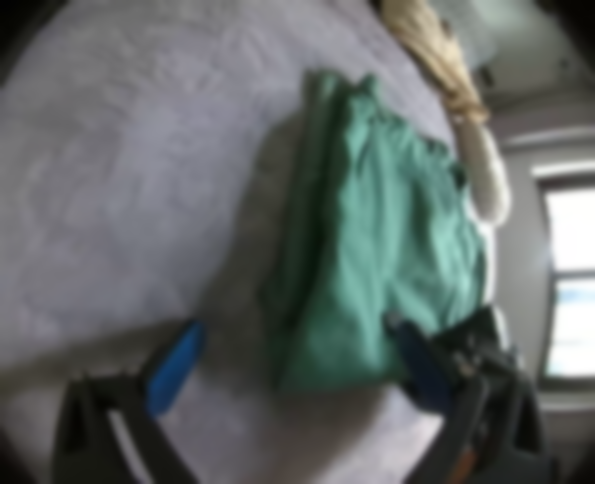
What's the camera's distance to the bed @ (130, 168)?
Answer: 8.8 cm
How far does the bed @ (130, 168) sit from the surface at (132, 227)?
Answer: 3.1 cm
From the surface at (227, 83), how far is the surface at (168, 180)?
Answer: 8.0 cm
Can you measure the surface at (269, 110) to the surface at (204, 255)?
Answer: 10.6 cm
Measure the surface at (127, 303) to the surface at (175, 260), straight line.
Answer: 3.3 cm
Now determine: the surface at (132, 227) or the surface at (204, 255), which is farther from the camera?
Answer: the surface at (204, 255)
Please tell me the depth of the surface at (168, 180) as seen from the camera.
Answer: 10.0 cm
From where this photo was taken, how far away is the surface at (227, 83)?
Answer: 11.8 cm
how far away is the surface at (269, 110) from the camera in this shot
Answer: 13.6 cm
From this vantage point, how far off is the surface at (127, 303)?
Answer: 8.6 cm
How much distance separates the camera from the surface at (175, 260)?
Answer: 10.2 cm
